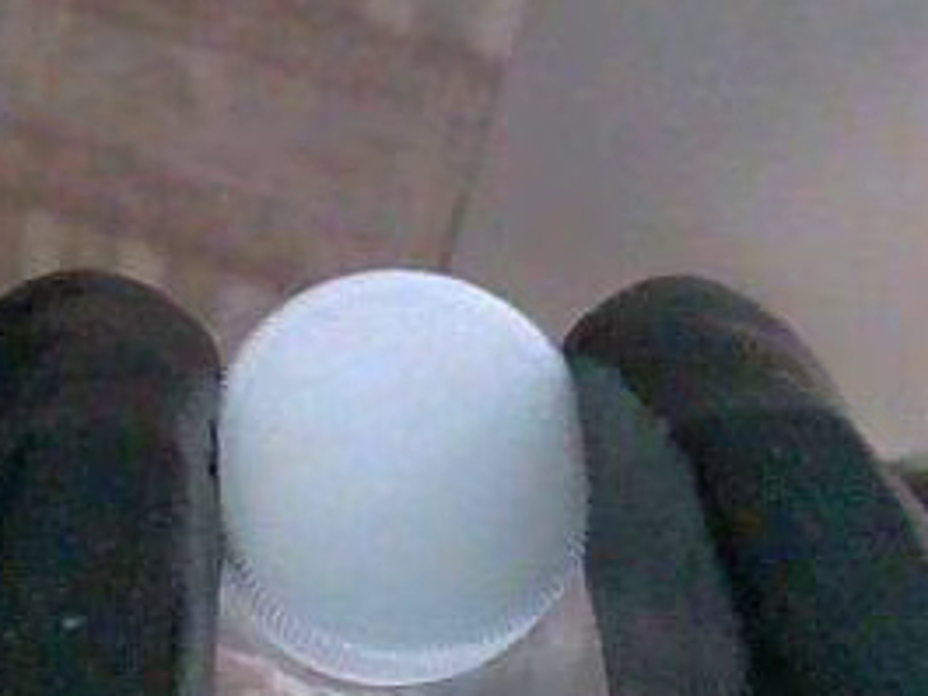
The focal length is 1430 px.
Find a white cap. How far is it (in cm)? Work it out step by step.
Location: (404, 480)
Edge pixels: (400, 271), (400, 683)
Apparent size = 683 - 271 = 412 px
Real size ~ 2.8 cm
Distance from the camera = focal length * real size / apparent size = 1430 * 2.8 / 412 = 9.7 cm
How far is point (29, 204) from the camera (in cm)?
69.0
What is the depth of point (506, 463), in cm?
9.6
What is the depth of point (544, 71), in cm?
63.5
